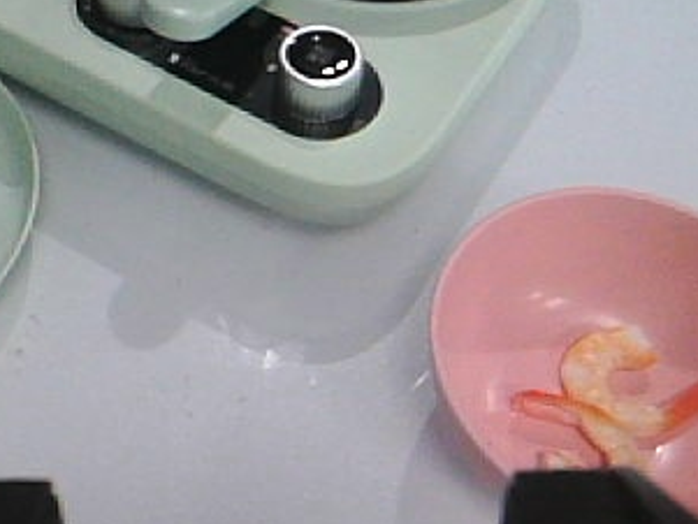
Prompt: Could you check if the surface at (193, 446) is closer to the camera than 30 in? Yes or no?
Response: yes

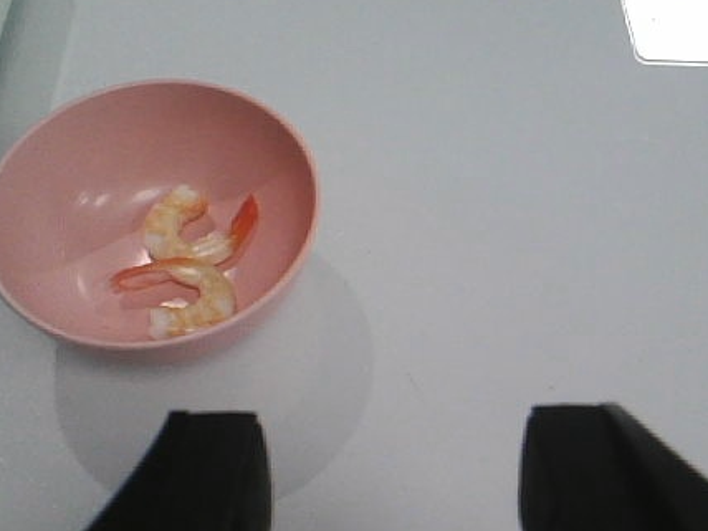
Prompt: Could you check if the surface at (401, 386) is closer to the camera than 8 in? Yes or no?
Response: no

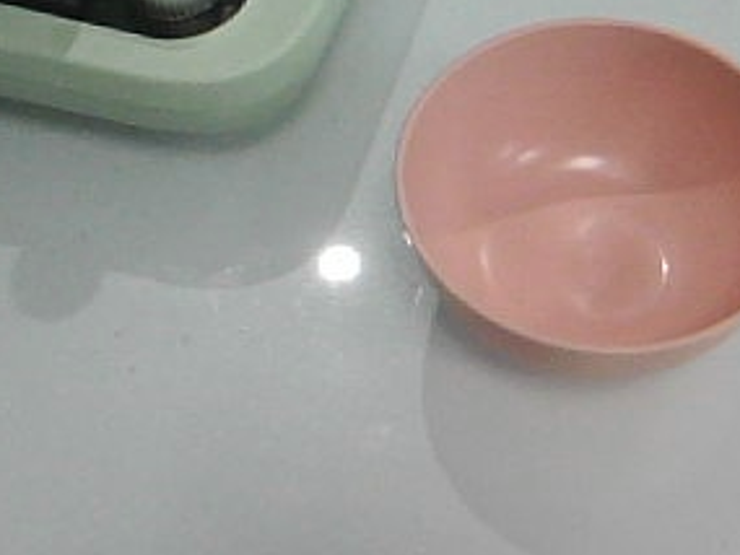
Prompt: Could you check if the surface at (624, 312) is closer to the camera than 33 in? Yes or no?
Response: yes

